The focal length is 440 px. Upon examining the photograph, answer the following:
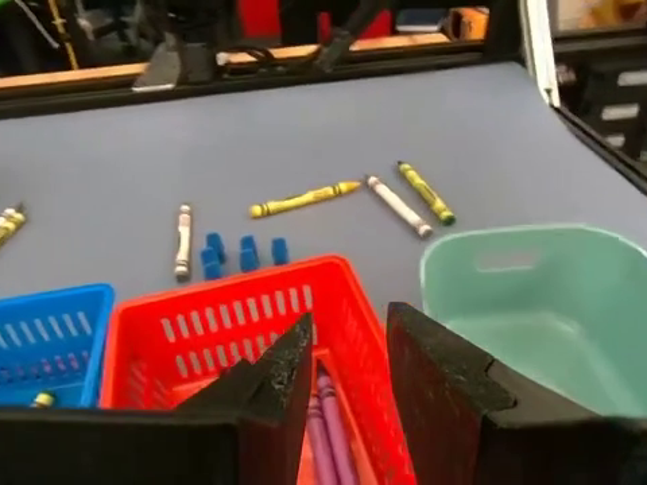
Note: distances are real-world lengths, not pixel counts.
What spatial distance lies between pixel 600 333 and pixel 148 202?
32.3 cm

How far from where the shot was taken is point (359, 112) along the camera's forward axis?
0.462 m

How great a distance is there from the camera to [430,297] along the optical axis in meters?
0.216

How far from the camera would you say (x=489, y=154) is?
0.389 meters

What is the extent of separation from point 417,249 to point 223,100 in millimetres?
320

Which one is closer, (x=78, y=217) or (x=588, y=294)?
(x=588, y=294)

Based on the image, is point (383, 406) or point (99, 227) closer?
point (383, 406)

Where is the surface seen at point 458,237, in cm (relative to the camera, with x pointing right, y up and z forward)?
(6.6, 0.2, 21.8)

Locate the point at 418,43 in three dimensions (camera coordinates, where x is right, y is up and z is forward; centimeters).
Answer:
(12.4, 26.2, 58.4)

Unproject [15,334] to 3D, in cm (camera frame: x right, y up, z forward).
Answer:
(-15.3, -4.6, 20.6)

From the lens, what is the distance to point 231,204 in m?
0.349

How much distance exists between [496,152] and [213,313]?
0.957ft

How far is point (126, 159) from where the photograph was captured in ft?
1.350

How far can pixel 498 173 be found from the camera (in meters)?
0.367

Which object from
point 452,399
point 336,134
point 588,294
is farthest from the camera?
point 336,134

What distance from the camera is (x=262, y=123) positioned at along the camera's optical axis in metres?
0.453

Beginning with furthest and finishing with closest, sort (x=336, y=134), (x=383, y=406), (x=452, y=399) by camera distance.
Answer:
(x=336, y=134) > (x=383, y=406) > (x=452, y=399)

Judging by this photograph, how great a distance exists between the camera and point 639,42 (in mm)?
541

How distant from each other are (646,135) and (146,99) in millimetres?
667

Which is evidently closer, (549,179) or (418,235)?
(418,235)

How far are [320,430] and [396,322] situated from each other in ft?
0.401

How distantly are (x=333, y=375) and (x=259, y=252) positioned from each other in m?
0.113

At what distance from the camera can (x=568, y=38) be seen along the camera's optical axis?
21.89 inches
